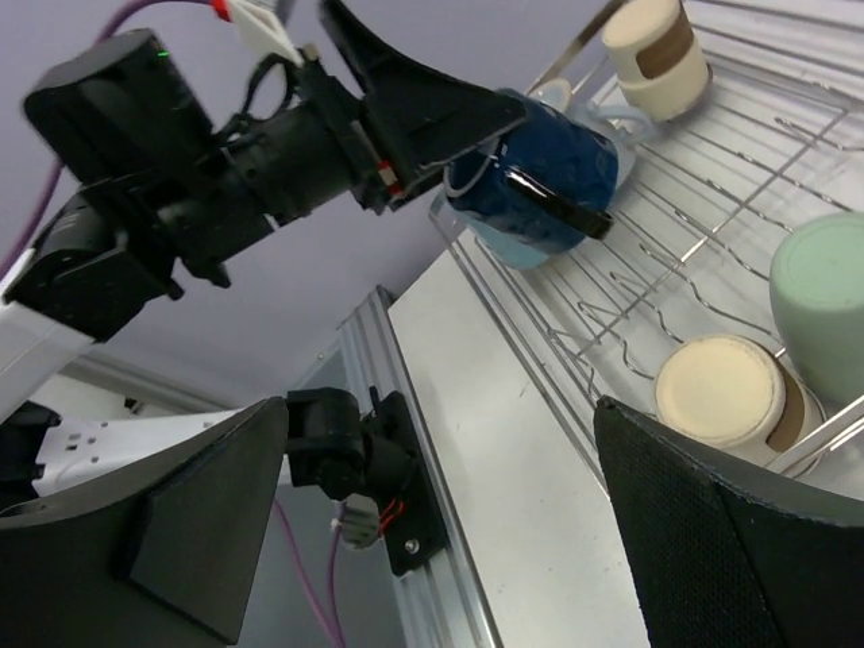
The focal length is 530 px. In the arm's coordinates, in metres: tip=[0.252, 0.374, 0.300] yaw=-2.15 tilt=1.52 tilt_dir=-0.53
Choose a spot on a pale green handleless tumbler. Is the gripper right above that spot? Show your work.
Pale green handleless tumbler: at (817, 266)
Going straight down, the gripper lands at: (760, 562)
Offset right in the picture ~ 0.095 m
Offset up in the picture ~ 0.093 m
Picture right, in the arm's axes = (cos(yaw), sin(yaw)) = (cos(-2.15), sin(-2.15)) = (-0.547, -0.837)
Picture up, in the arm's axes = (-sin(yaw), cos(yaw)) = (0.837, -0.547)
Move = offset right * picture right + offset up * picture up = 0.095 * (-0.547, -0.837) + 0.093 * (0.837, -0.547) = (0.026, -0.130) m
New position = tip + move = (0.252, 0.374) + (0.026, -0.130) = (0.278, 0.244) m
Length of the move = sqrt(0.026**2 + (-0.130)**2) = 0.133 m
Lined up (within 0.02 m)? 0.133 >= 0.02, so no
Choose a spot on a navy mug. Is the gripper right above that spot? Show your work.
Navy mug: at (537, 182)
Going straight down, the gripper lands at: (760, 562)
Offset right in the picture ~ -0.007 m
Offset up in the picture ~ 0.178 m
Picture right, in the arm's axes = (cos(yaw), sin(yaw)) = (cos(-2.15), sin(-2.15)) = (-0.547, -0.837)
Picture up, in the arm's axes = (-sin(yaw), cos(yaw)) = (0.837, -0.547)
Move = offset right * picture right + offset up * picture up = -0.007 * (-0.547, -0.837) + 0.178 * (0.837, -0.547) = (0.153, -0.092) m
New position = tip + move = (0.252, 0.374) + (0.153, -0.092) = (0.405, 0.282) m
Length of the move = sqrt(0.153**2 + (-0.092)**2) = 0.179 m
Lined up (within 0.02 m)? 0.179 >= 0.02, so no
